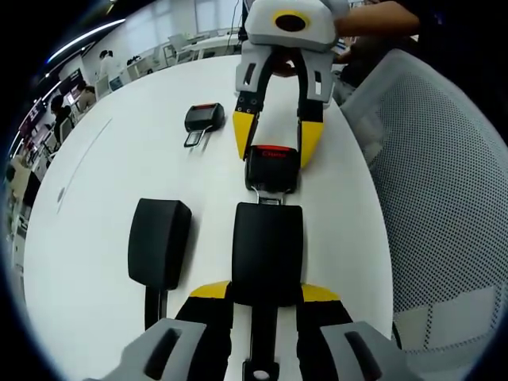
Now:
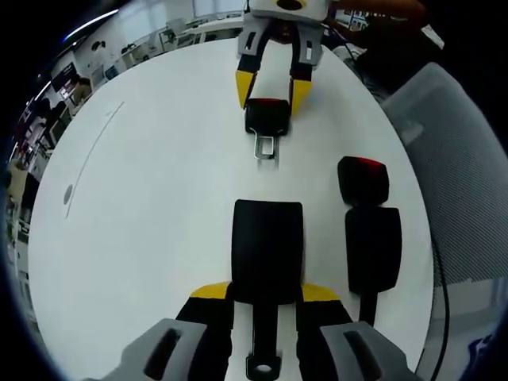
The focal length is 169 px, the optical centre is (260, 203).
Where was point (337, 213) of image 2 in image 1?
hidden
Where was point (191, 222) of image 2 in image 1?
[125, 216]
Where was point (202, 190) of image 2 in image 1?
[136, 192]
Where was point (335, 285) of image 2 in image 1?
hidden
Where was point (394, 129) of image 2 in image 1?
[349, 129]
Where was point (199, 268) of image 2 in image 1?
[123, 250]
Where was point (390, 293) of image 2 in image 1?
hidden
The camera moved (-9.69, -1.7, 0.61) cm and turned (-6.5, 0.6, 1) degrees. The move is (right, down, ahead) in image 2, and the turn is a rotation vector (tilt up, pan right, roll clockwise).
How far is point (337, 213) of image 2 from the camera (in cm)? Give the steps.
In image 1: hidden, so can't triangulate
Depth by eye ≈ 14.9 cm
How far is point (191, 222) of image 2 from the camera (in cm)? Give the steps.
In image 1: (125, 216)
Lens distortion: too large to triangulate
Depth by eye ≈ 14.3 cm
